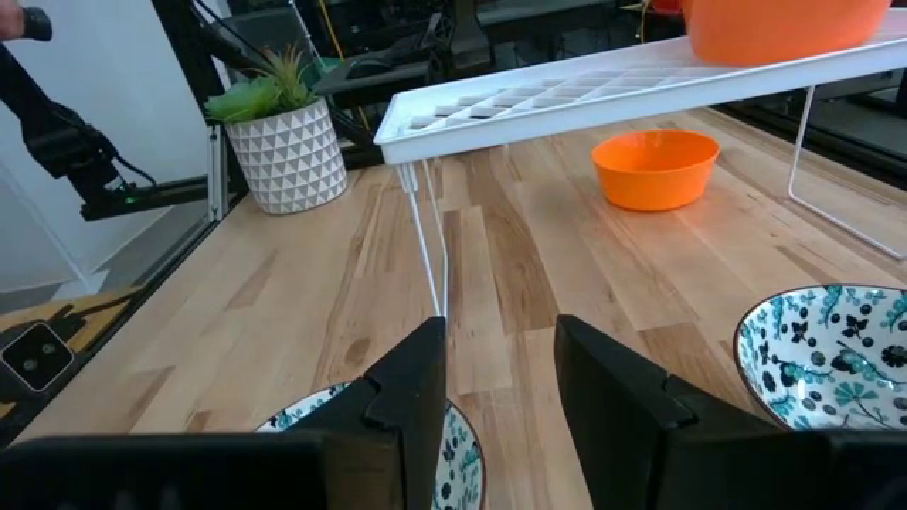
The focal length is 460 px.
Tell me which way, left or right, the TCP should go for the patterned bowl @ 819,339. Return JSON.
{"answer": "right"}
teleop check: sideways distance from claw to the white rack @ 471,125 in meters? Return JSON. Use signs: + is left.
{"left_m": 0.005}
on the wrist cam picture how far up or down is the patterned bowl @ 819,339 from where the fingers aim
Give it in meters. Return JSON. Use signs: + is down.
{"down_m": 0.067}
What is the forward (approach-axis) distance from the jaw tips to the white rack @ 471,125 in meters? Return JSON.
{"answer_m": 0.165}
